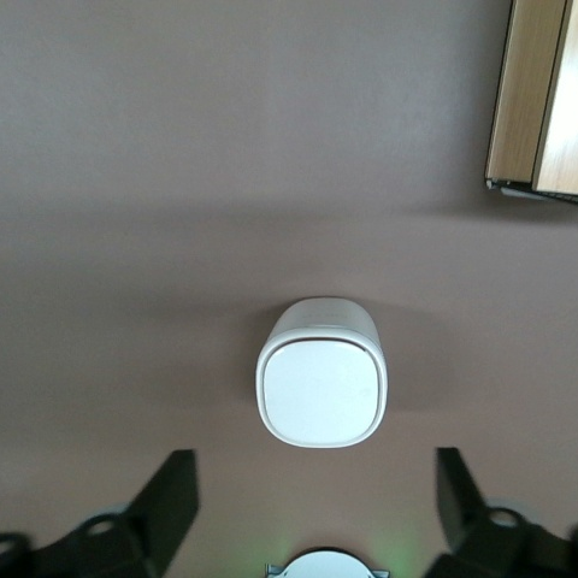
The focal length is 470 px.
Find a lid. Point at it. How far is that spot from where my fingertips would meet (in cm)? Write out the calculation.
Where the fingertips would meet: at (320, 449), depth ≈ 15.5 cm
Lid: at (322, 391), depth ≈ 47.2 cm
Forward = object depth - fingertip depth = 47.2 - 15.5 = 31.7 cm
Right of the fingertips ≈ -1.8 cm
Down from the fingertips ≈ 5.0 cm
Total distance = sqrt(forward^2 + right^2 + down^2) = sqrt(31.7^2 + (-1.8)^2 + 5.0^2) = 32.1 cm
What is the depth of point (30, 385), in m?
0.62
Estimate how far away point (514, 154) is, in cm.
50.4
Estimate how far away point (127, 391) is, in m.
0.62
